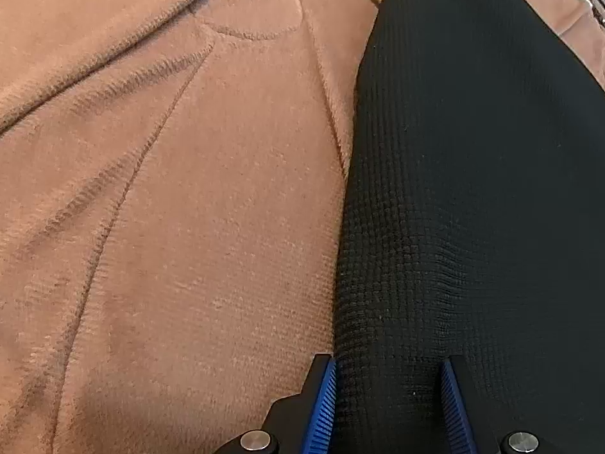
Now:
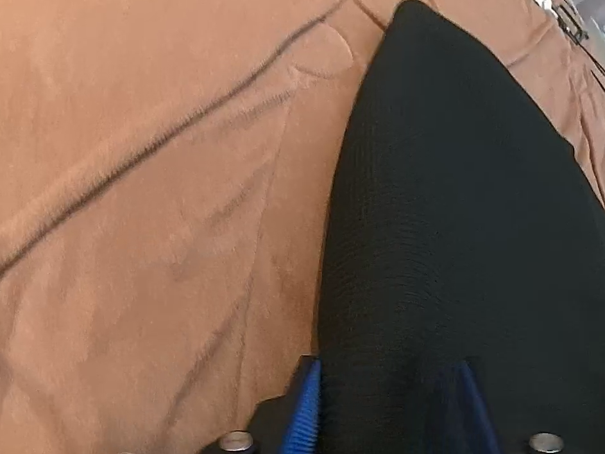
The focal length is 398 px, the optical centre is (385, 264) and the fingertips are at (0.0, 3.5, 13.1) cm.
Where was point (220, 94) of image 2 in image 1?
[83, 64]
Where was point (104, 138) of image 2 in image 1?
out of view
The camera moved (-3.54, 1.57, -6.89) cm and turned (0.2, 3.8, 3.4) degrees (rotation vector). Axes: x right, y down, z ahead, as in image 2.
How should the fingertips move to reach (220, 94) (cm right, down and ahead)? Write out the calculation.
In image 1: (83, 64)
Lens distortion: too large to triangulate
Depth by eye: about 15.4 cm
Right of the camera: about -7.3 cm
Down from the camera: about -7.6 cm
Offset = (right, down, depth) - fingertips = (-7.3, -7.6, 15.4) - (0.0, 3.5, 13.1) = (-7.3, -11.1, 2.3) cm
Would the fingertips close on that exact spot? no
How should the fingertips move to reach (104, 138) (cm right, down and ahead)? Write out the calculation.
In image 1: out of view, so can't triangulate
Depth by eye: about 11.6 cm
Right of the camera: about -10.5 cm
Down from the camera: about -4.7 cm
Offset = (right, down, depth) - fingertips = (-10.5, -4.7, 11.6) - (0.0, 3.5, 13.1) = (-10.5, -8.2, -1.5) cm
Would the fingertips close on that exact spot? no
